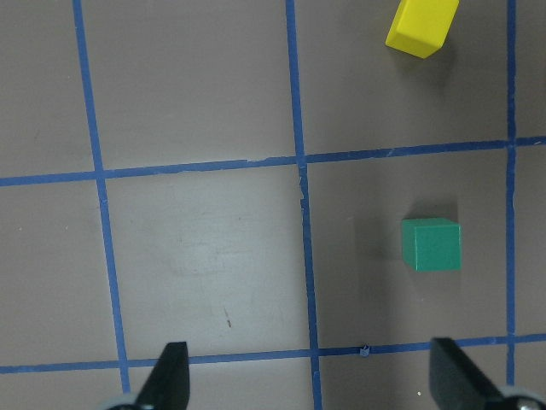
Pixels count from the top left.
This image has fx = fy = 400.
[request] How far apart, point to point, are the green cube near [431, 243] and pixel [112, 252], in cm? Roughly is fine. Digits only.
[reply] 37
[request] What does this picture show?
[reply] A green block and a yellow block sit on a grey surface marked with a grid of blue lines, with dark gripper fingers at the bottom edge.
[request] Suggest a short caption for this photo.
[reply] Two blocks on a taped grid
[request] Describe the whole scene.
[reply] A plain grey surface is divided into squares by blue lines. A green block sits in a square on the right, and a yellow block is at the top, partly cut off by the edge of the photo. Two dark, blurry gripper fingers poke in from the bottom.
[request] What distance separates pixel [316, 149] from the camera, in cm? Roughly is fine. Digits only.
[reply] 46
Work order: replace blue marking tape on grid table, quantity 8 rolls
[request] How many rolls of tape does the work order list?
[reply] 8 rolls
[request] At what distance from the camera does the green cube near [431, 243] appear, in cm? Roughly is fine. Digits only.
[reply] 42
